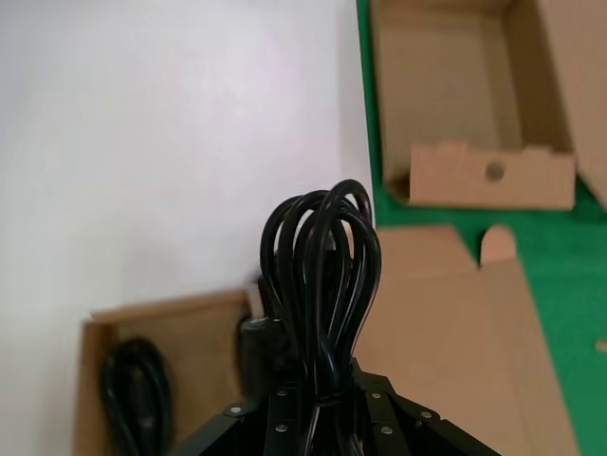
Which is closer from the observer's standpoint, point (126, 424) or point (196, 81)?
point (126, 424)

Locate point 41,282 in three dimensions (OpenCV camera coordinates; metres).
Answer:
(-0.223, 0.044, 0.310)

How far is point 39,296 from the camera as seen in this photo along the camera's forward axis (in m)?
0.307

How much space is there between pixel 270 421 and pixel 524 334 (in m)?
0.375

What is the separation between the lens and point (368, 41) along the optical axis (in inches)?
16.56

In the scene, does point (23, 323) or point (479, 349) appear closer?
point (23, 323)

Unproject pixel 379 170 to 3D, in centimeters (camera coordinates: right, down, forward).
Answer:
(7.7, -6.2, 38.8)

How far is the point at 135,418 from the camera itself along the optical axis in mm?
279

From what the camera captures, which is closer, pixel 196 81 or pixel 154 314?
pixel 154 314

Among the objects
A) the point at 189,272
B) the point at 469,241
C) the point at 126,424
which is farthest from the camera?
the point at 469,241

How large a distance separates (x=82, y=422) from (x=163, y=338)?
0.082 m

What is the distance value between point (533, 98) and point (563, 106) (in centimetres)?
4.5

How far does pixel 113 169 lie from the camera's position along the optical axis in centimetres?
34.2

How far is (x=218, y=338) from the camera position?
0.325m

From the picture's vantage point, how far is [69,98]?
35.1 cm

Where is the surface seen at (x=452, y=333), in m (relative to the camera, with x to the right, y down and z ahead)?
(0.144, 0.101, 0.363)

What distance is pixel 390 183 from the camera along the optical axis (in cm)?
36.9

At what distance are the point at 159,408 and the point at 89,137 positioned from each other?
0.250 m

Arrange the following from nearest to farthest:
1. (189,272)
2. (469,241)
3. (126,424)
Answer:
(126,424), (189,272), (469,241)

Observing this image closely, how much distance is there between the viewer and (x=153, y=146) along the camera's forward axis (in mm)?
353

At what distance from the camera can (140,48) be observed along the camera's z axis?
374 millimetres

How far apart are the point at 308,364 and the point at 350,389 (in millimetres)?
16

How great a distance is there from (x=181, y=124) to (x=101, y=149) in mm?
77
